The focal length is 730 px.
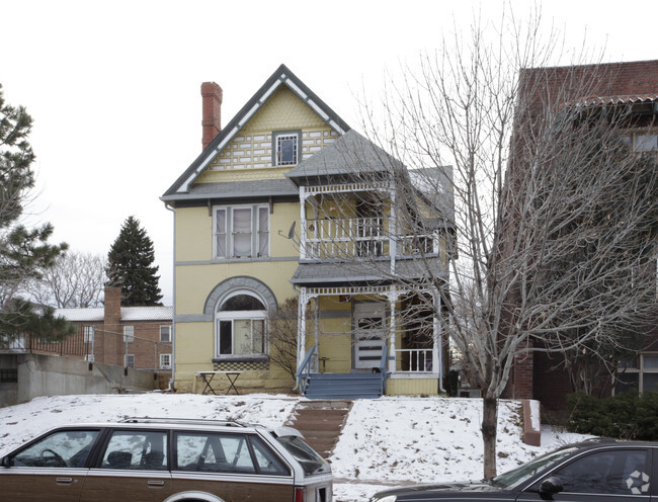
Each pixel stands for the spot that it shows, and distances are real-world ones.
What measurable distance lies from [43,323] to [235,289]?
21.7 ft

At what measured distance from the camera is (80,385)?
22234 mm

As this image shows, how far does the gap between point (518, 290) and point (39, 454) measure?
382 inches

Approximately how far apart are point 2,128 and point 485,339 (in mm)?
13763

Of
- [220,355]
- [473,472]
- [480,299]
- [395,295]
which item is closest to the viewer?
[480,299]

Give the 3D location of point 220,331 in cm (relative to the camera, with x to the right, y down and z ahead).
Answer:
(-347, 257, 2341)

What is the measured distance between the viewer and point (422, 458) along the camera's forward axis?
542 inches

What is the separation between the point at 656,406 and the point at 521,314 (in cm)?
531

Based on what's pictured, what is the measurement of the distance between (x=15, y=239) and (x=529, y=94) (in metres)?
12.4

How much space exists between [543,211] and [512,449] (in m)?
4.87

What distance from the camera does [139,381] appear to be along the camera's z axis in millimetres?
26062

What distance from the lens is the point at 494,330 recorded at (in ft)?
33.9

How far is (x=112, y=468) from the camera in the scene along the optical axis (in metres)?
7.77

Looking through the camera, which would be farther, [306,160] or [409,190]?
[306,160]

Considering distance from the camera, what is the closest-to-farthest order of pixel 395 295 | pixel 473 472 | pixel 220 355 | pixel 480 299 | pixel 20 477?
pixel 20 477 → pixel 480 299 → pixel 473 472 → pixel 395 295 → pixel 220 355

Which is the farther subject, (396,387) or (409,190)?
(396,387)

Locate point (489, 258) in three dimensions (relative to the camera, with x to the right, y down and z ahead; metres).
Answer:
(2.42, 0.11, 11.08)

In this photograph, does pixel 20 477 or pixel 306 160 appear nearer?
pixel 20 477

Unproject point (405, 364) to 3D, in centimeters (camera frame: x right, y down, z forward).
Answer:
(238, 355, 2284)

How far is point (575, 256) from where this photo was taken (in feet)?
48.8

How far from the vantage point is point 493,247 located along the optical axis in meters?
11.1

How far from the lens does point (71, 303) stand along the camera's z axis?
61469mm

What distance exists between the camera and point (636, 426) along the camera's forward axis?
14.2m
